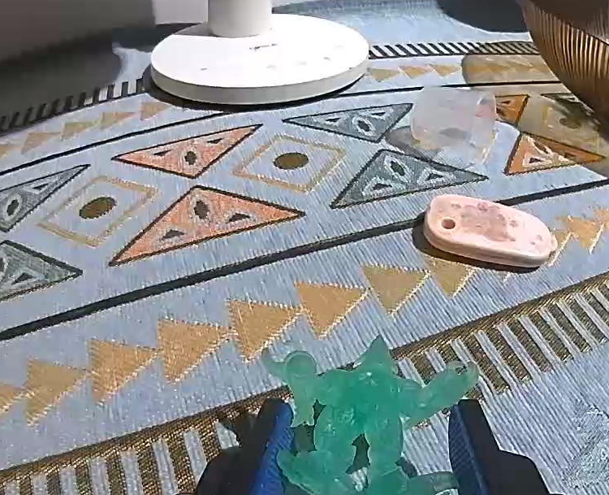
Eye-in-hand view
The camera depth at point column 89, row 418 is 14.4cm.
The camera depth at point column 187, row 426 is 14.4cm.
The camera depth at point column 451, row 74 is 35.0cm.
The camera depth at point column 385, row 275 is 19.1cm.
The camera depth at point column 110, row 109 is 30.2cm.
The camera depth at point column 381, row 288 is 18.6cm.
In camera coordinates, point column 507, row 482 has a depth of 7.8cm.
